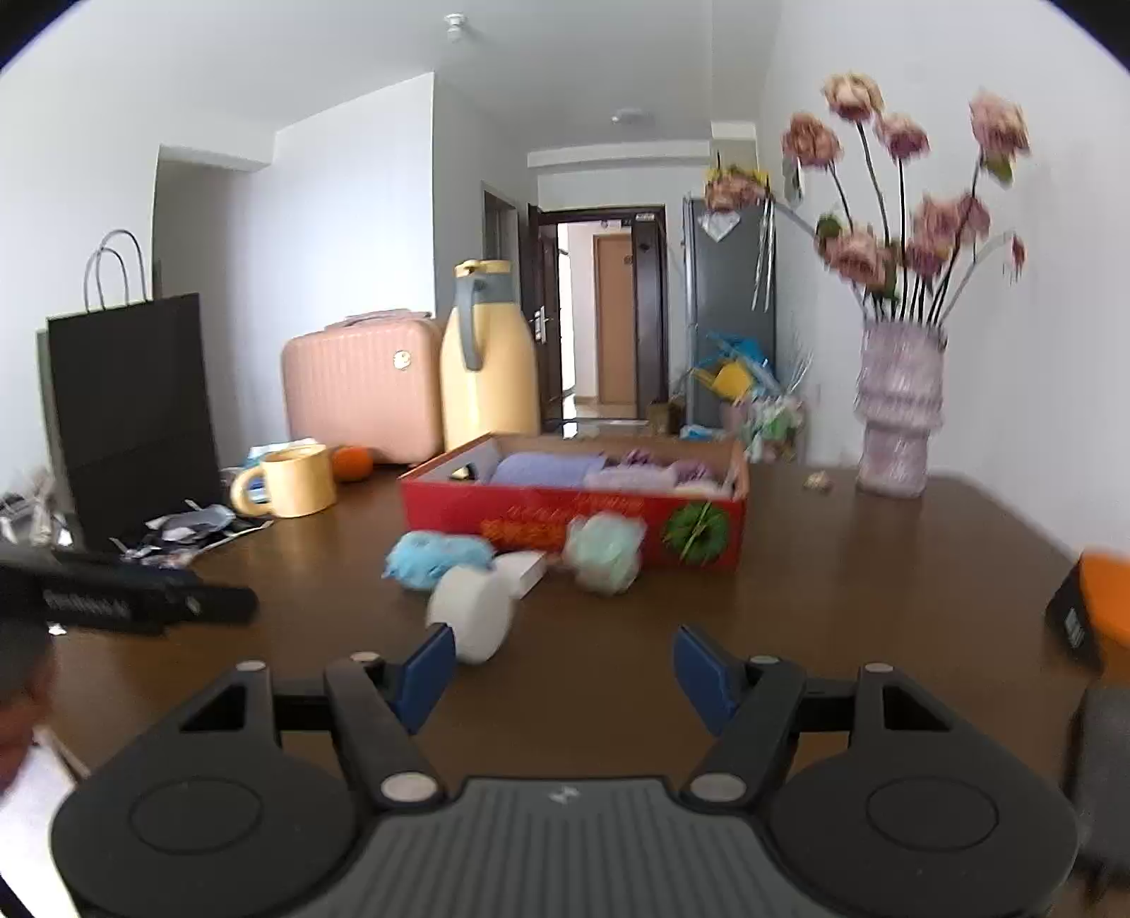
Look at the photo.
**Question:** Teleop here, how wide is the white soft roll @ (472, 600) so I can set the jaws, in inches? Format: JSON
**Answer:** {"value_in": 2.1}

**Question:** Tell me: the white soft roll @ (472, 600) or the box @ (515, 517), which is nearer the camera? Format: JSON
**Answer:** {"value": "white soft roll"}

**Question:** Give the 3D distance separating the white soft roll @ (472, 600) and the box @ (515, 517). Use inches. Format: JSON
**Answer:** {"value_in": 6.5}

